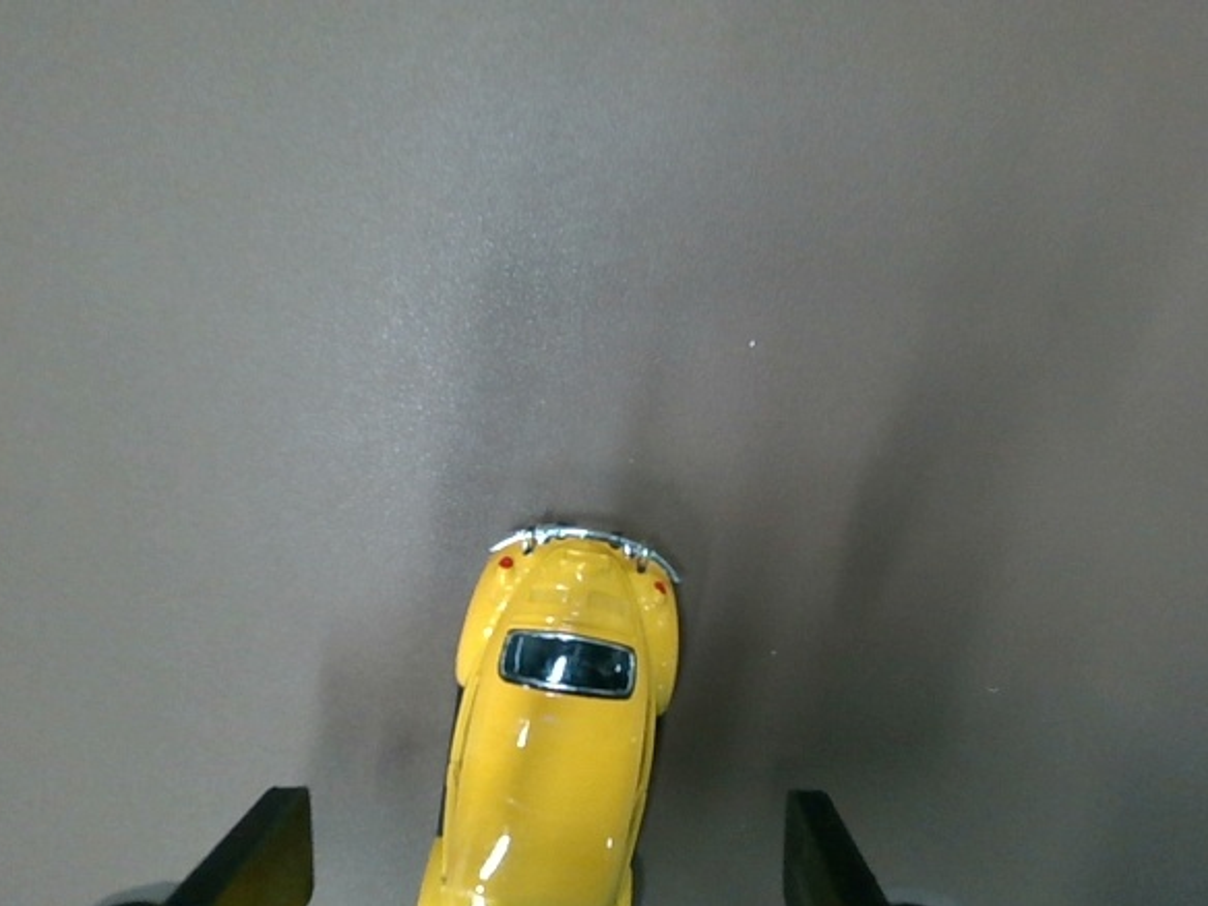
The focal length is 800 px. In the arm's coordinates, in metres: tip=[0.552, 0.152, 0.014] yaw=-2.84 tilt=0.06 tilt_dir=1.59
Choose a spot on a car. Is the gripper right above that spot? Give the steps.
Car: pixel (557, 768)
Spot straight below the gripper: (551, 808)
Gap right in the picture: about 0.002 m
Gap up in the picture: about 0.014 m
Picture right, in the arm's axes = (cos(yaw), sin(yaw)) = (cos(-2.84), sin(-2.84)) = (-0.955, -0.297)
Picture up, in the arm's axes = (-sin(yaw), cos(yaw)) = (0.297, -0.955)
Move = gap right * picture right + gap up * picture up = 0.002 * (-0.955, -0.297) + 0.014 * (0.297, -0.955) = (0.002, -0.014) m
Target = tip + move = (0.552, 0.152) + (0.002, -0.014) = (0.554, 0.138) m
Distance to move = sqrt(0.002^2 + (-0.014)^2) = 0.014 m
Lined up (within 0.02 m)? 0.014 < 0.02, so yes
